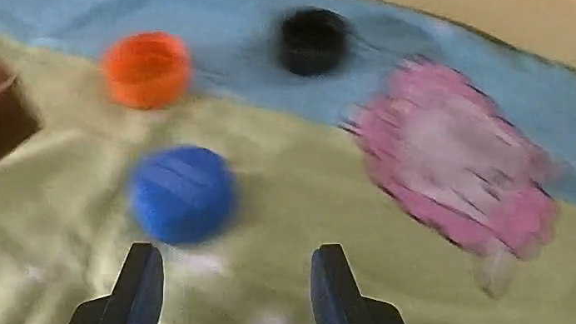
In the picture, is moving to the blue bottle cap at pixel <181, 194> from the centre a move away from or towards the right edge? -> away from
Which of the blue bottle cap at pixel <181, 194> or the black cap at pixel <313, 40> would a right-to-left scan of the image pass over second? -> the blue bottle cap
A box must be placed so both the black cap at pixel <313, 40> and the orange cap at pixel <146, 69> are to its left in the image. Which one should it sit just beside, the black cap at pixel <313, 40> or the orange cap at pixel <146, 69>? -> the black cap
